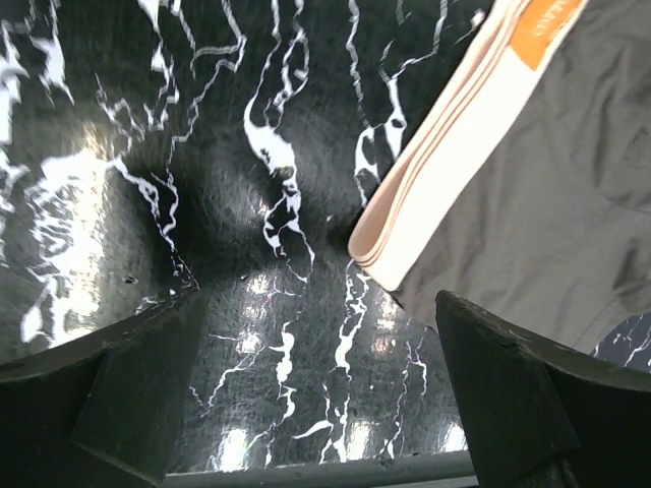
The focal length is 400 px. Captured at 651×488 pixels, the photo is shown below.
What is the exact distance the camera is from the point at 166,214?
0.566ft

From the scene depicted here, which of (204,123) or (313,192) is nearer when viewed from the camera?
(204,123)

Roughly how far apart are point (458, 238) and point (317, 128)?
102 millimetres

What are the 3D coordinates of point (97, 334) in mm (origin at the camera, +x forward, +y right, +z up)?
(96, -56, -21)

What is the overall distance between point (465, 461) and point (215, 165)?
261 mm

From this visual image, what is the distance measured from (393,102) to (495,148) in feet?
0.225

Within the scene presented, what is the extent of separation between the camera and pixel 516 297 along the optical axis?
252 millimetres

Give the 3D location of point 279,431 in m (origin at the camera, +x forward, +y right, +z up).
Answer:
(0.221, -0.027, -0.103)

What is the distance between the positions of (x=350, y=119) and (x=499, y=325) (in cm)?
12.0

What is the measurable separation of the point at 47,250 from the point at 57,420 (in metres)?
0.120

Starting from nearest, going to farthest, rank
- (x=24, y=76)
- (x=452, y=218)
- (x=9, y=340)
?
(x=24, y=76), (x=9, y=340), (x=452, y=218)

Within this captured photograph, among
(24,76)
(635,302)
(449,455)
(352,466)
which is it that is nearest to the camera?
(24,76)

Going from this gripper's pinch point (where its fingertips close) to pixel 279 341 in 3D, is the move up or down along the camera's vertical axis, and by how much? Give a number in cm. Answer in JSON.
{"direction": "down", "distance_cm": 2.9}

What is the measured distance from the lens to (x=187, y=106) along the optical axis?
164 mm

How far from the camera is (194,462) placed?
0.684 ft

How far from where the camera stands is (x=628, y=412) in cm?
5.8

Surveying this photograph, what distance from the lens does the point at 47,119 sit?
0.150m

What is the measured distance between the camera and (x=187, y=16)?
0.156 m

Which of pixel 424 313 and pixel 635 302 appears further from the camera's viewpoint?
pixel 635 302

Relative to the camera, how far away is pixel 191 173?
0.562ft

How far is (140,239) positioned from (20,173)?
4.9 cm

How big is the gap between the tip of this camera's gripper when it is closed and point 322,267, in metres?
0.055

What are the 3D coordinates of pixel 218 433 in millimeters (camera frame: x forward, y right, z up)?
(209, -58, -99)

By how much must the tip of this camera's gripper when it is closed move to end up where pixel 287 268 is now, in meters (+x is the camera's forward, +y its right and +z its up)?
(0.048, -0.018, 0.009)

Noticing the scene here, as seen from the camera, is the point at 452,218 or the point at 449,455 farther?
the point at 449,455

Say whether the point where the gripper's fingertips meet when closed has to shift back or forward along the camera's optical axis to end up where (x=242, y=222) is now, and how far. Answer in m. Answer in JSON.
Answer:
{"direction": "forward", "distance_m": 0.035}

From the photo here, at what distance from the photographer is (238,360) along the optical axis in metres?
0.201
